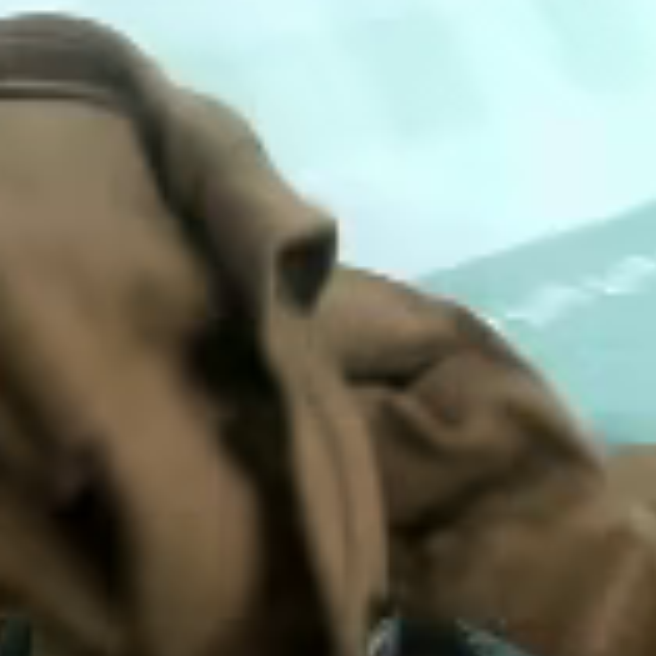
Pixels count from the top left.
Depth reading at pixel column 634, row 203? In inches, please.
18.6 inches.
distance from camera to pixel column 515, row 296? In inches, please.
17.1 inches.
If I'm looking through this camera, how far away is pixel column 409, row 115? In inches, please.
17.4 inches.
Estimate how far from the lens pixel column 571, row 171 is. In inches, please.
18.3 inches.
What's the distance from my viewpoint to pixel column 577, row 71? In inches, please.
19.0 inches.
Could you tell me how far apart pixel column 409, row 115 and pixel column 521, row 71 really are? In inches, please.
1.9 inches.
